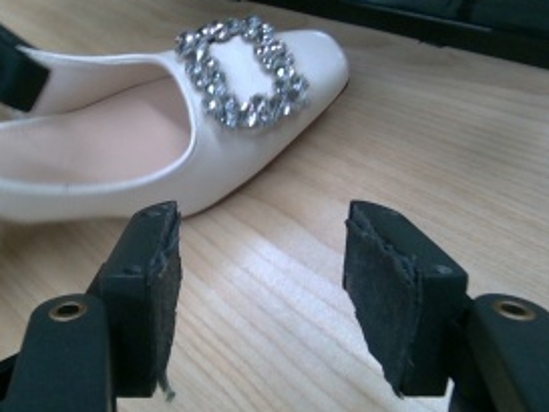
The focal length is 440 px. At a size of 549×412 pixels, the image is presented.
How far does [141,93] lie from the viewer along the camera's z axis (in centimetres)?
20.5

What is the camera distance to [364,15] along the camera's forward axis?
0.773 ft

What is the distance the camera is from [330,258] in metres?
0.169

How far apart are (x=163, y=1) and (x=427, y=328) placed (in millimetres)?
296

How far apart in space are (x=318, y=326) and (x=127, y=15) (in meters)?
0.256

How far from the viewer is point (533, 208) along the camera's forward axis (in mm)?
166

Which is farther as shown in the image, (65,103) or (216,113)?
(65,103)

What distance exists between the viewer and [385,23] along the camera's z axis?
0.231 meters

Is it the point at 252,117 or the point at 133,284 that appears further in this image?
the point at 252,117

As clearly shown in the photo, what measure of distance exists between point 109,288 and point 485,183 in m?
0.152

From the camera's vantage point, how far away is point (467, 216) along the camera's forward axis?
16.9cm

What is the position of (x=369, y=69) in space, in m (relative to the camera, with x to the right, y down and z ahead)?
(0.046, -0.067, 0.221)

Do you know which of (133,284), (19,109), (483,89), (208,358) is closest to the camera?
(133,284)

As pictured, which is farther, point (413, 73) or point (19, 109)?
point (413, 73)

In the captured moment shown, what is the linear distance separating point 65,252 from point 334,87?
0.145 m

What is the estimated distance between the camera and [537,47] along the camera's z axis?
19.6 centimetres

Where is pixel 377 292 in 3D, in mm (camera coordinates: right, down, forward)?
(20, 17, 87)

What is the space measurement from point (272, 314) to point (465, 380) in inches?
3.74

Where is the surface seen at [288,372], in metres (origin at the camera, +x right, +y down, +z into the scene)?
(0.004, 0.057, 0.148)

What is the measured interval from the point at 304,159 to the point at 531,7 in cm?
12.0

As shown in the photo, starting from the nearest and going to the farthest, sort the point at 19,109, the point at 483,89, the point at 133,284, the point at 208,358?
the point at 133,284 < the point at 208,358 < the point at 19,109 < the point at 483,89

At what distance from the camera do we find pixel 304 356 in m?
0.150

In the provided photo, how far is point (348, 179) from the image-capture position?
18.8cm
